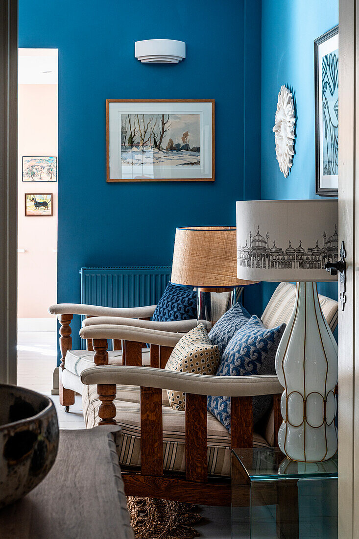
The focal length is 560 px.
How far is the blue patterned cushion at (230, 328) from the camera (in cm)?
230.5
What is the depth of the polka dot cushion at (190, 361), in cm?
208.2
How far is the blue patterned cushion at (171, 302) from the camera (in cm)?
310.2
